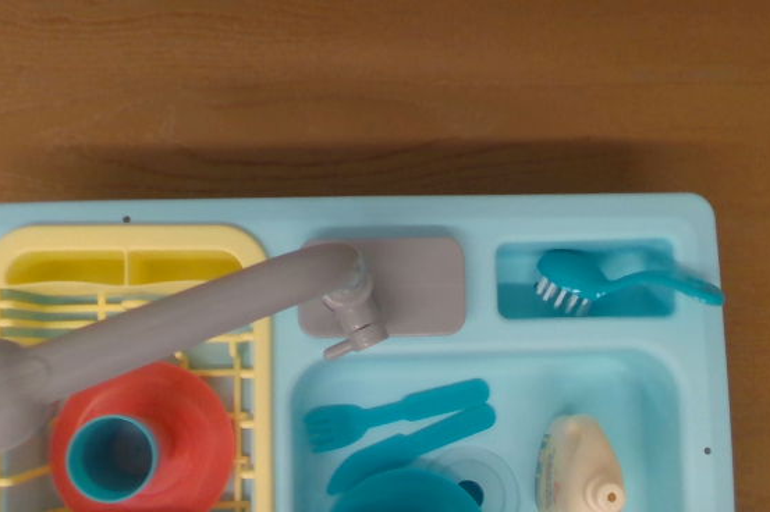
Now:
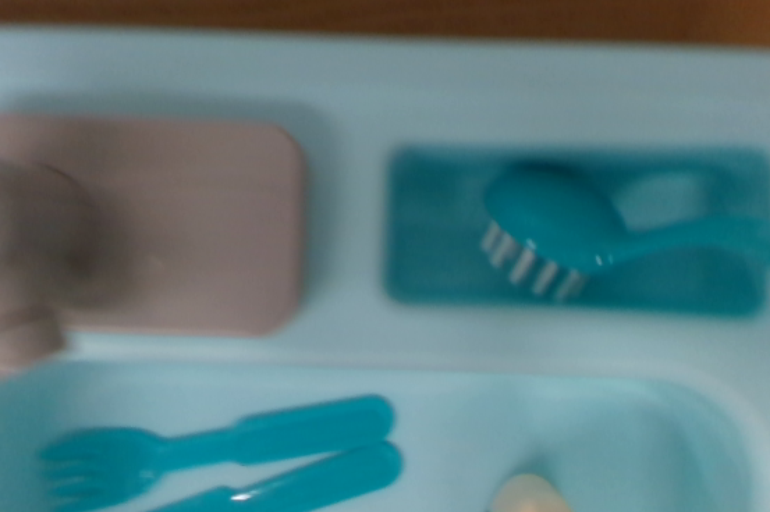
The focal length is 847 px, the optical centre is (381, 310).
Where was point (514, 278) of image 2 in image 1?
[555, 306]
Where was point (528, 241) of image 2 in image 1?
[562, 286]
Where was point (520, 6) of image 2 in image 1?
[533, 166]
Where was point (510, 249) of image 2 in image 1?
[553, 291]
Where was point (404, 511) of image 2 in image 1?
[498, 441]
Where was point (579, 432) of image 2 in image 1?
[589, 391]
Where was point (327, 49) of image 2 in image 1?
[468, 204]
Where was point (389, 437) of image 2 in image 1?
[487, 401]
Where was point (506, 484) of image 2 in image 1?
[553, 420]
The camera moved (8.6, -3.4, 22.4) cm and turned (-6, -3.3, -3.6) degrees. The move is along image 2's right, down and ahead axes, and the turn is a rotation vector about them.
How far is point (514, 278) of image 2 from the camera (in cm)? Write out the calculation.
Same point in image 1: (555, 306)
Lens distortion: small
With the camera's turn undone = (555, 306) rotated by (6, 3.3, 3.6) degrees = (610, 229)
Parallax in x = 610 − 514 = 96 px
Pixels from centre = 610 − 381 = 229 px
Depth = (focal length × move right − pixels from centre × move ahead) ÷ parallax = (847 × 8.6 − 229 × 22.4) ÷ 96 = (7284.2 − 5129.6) ÷ 96 = 2154.6 ÷ 96 = 22.4 cm
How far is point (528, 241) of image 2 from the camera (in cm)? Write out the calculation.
Same point in image 1: (562, 286)
Lens distortion: small
With the camera's turn undone = (562, 286) rotated by (6, 3.3, 3.6) degrees = (619, 209)
Parallax in x = 619 − 528 = 91 px
Pixels from centre = 619 − 381 = 238 px
Depth = (focal length × move right − pixels from centre × move ahead) ÷ parallax = (847 × 8.6 − 238 × 22.4) ÷ 91 = (7284.2 − 5331.2) ÷ 91 = 1953 ÷ 91 = 21.5 cm
